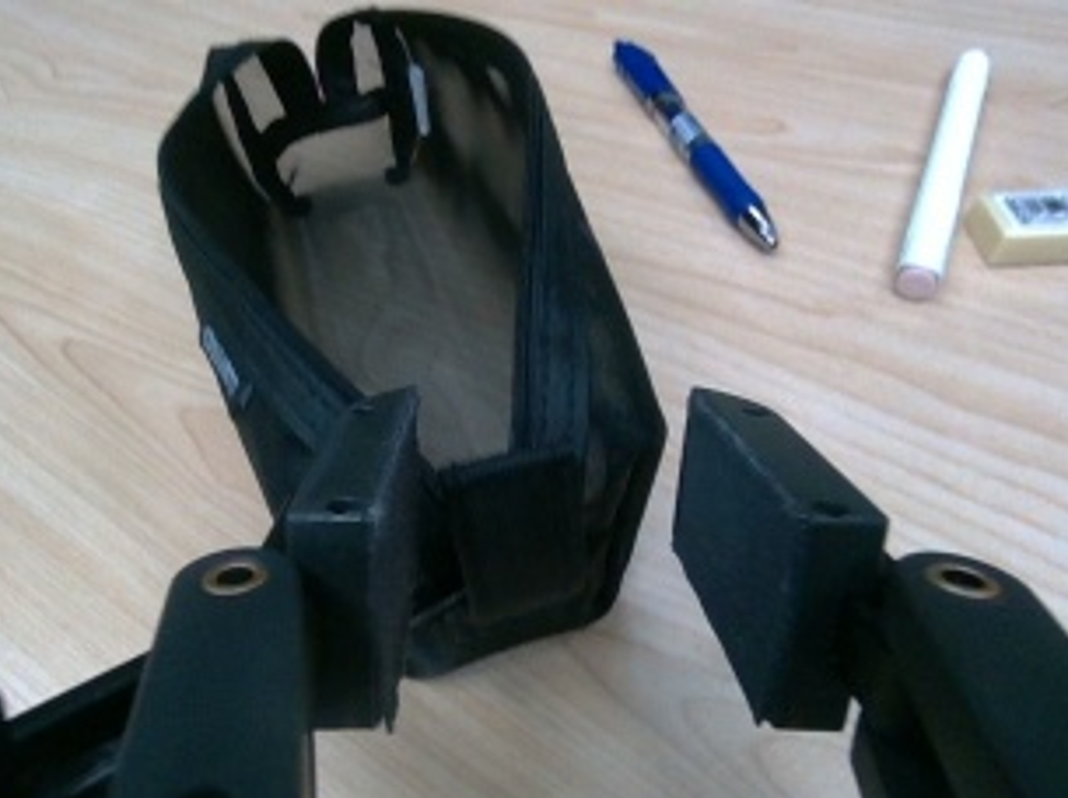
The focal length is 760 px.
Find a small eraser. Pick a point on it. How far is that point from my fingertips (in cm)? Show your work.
Where the fingertips would meet: pixel (535, 463), depth: about 11.2 cm
Small eraser: pixel (1041, 229), depth: about 22.5 cm
Forward = object depth - fingertip depth = 22.5 - 11.2 = 11.3 cm
Right of the fingertips: about 16.0 cm
Down from the fingertips: about -6.3 cm
Straight-line distance = sqrt(forward^2 + right^2 + down^2) = sqrt(11.3^2 + 16.0^2 + (-6.3)^2) = 20.6 cm
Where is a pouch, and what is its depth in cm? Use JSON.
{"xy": [435, 316], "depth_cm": 23.9}
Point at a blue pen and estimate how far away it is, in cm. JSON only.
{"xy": [695, 148], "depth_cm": 27.3}
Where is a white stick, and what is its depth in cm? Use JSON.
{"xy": [940, 166], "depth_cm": 25.2}
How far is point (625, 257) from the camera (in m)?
0.25
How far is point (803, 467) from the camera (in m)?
0.08
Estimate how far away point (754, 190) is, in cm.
25.3
